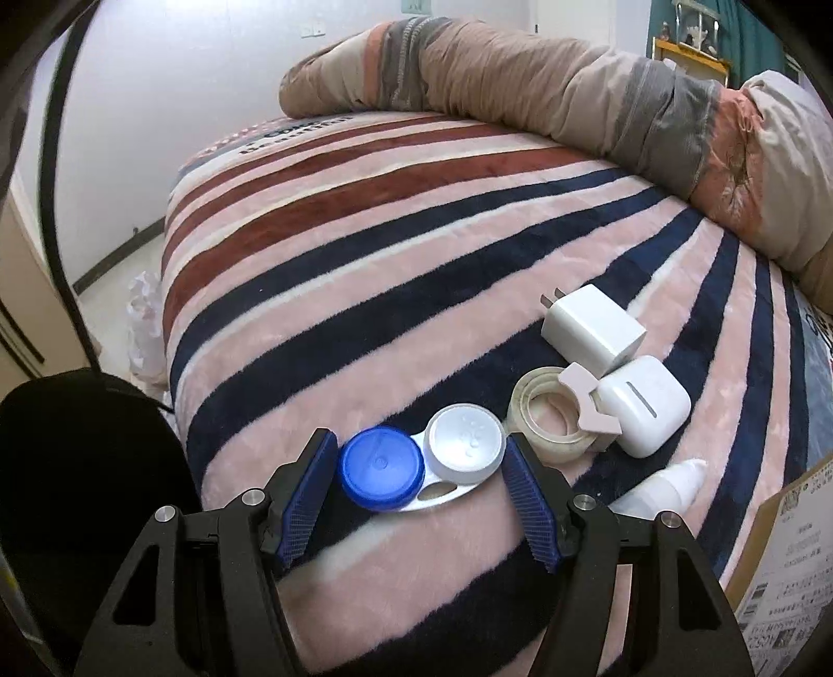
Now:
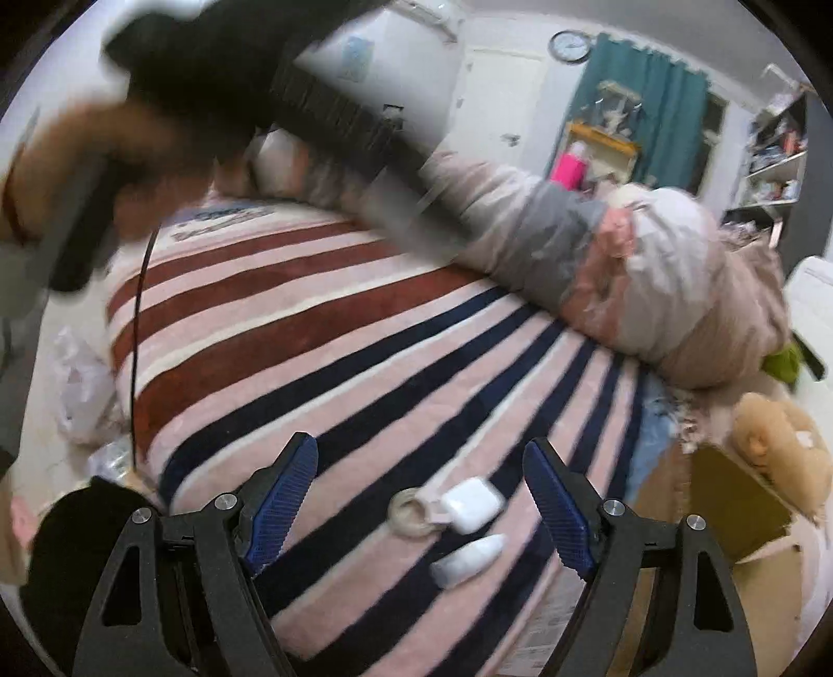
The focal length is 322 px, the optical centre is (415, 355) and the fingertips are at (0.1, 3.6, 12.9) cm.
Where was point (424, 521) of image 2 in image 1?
[574, 428]
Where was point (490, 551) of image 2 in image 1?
[688, 491]
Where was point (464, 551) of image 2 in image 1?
[649, 489]
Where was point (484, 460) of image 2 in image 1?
[656, 335]
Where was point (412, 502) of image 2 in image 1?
[549, 395]
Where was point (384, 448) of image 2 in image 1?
[504, 304]
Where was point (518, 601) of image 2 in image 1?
[715, 577]
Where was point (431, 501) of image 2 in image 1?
[587, 391]
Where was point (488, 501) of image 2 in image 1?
[675, 395]
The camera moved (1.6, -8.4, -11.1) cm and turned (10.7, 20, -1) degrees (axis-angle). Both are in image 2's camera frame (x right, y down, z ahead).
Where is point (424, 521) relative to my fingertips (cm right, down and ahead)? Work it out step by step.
Match in image 1: (574, 428)
Lens distortion: too large to triangulate
Estimated depth ≈ 24.8 cm
Right of the camera ≈ 0.7 cm
Down from the camera ≈ 14.1 cm
Offset = (right, down, depth) − fingertips = (0.7, 14.1, 24.8) − (0.1, 3.6, 12.9) = (0.6, 10.5, 11.9) cm
Between the fingers? no
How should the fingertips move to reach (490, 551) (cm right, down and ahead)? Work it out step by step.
Match in image 1: (688, 491)
Lens distortion: too large to triangulate
Estimated depth ≈ 21.5 cm
Right of the camera ≈ 5.9 cm
Down from the camera ≈ 15.5 cm
Offset = (right, down, depth) − fingertips = (5.9, 15.5, 21.5) − (0.1, 3.6, 12.9) = (5.8, 11.9, 8.6) cm
Between the fingers? no
